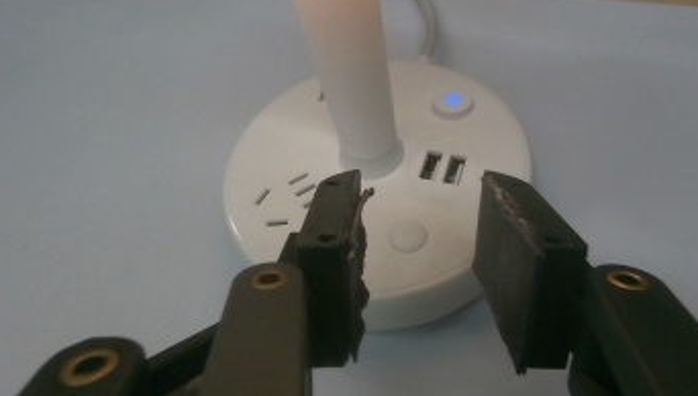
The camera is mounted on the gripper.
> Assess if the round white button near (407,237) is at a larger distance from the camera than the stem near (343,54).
yes
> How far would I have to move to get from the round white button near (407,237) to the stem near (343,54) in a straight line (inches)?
approx. 2.3 in
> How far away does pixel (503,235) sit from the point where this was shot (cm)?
approx. 8.3 cm
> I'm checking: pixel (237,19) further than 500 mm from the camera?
no
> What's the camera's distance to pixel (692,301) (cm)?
approx. 14.4 cm
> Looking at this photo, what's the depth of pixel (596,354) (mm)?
approx. 66 mm
